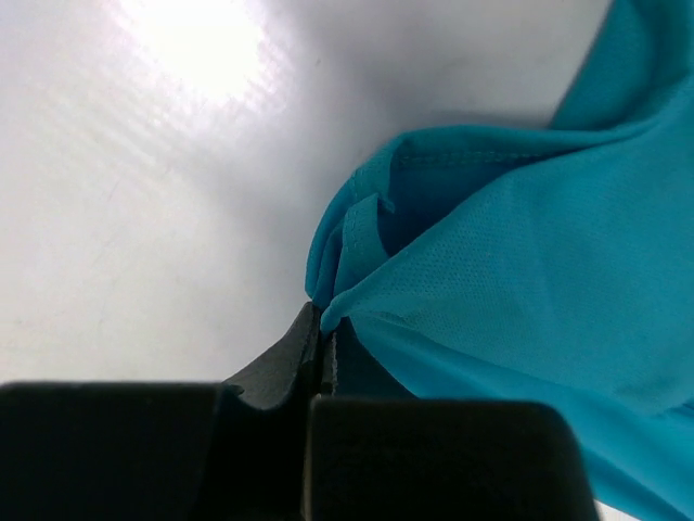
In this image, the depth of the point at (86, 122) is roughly 13 cm.
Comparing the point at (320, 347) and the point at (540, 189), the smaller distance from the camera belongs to the point at (320, 347).
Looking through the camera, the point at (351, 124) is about 13 cm away.
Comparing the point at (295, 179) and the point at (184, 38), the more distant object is the point at (295, 179).
